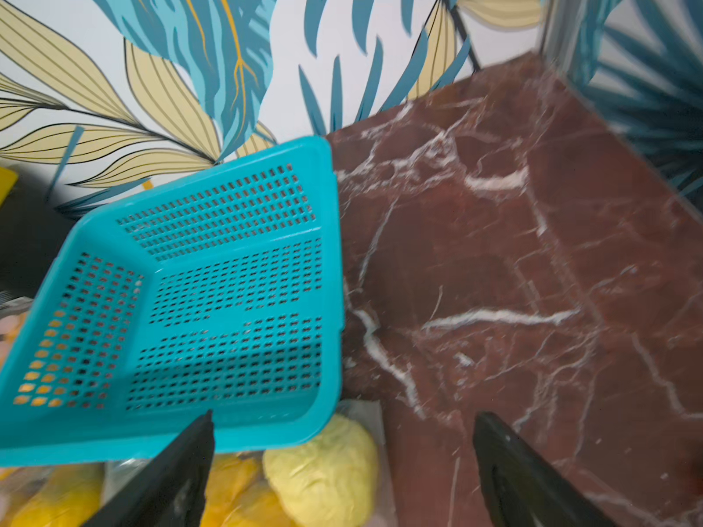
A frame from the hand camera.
what is distance of the surface at (239, 276) to the camera
A. 59.3 centimetres
B. 38.9 centimetres
B
Give me the range from the camera to the surface at (601, 293).
A. 26.3 centimetres
B. 38.2 centimetres
A
How much further away from here is the surface at (619, 75) than the surface at (21, 499)?
A. 6.1 centimetres
B. 3.6 centimetres
C. 10.4 centimetres
C
Please give distance of the surface at (21, 499) from the surface at (326, 233).
A. 7.6 centimetres
B. 34.0 centimetres
C. 20.7 centimetres
D. 12.6 centimetres
B
